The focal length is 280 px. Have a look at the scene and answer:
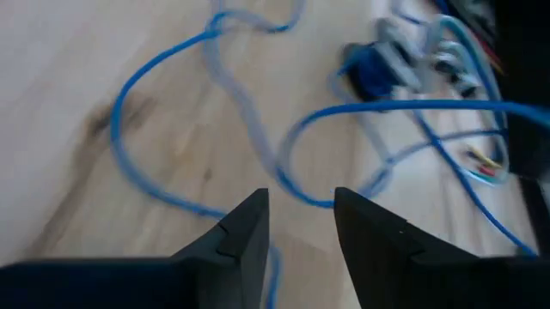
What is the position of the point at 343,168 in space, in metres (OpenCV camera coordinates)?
(0.044, 0.011, 0.177)

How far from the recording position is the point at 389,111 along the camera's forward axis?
23.8 centimetres

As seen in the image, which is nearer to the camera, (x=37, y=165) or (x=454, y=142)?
(x=37, y=165)

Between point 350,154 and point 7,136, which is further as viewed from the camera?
point 350,154

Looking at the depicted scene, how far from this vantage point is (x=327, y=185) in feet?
0.536

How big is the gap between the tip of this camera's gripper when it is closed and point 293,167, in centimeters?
4.5

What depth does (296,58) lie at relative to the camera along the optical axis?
0.623 feet

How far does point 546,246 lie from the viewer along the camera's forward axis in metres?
0.321

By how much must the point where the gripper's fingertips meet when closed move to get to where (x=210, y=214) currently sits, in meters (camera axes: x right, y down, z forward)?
(-0.037, 0.008, 0.008)

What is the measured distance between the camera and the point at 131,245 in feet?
0.315

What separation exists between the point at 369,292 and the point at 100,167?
98mm

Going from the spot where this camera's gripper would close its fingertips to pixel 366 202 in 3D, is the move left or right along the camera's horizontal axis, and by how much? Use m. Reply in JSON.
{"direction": "right", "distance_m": 0.019}

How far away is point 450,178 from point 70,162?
29.1 cm

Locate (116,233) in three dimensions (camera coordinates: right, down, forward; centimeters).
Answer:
(-5.5, 2.8, 9.5)

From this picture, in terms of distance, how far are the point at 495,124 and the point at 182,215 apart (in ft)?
1.475

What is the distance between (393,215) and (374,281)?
0.061 feet

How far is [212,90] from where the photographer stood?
5.53 inches

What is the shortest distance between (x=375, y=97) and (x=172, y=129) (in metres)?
0.174

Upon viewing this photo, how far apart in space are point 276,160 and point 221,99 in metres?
0.042

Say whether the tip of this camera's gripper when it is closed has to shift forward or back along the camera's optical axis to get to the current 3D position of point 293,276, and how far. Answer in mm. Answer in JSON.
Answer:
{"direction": "forward", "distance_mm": 19}

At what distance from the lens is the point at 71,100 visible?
102 mm

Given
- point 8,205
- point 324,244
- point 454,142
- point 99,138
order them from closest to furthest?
point 8,205 → point 99,138 → point 324,244 → point 454,142

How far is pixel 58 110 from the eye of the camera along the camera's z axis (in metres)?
0.099

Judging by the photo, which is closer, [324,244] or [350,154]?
[324,244]

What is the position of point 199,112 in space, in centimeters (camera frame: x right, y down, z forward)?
(-3.5, -1.9, 13.2)

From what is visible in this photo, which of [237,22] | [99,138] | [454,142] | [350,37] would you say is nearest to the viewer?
[99,138]

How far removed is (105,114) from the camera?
0.351 ft
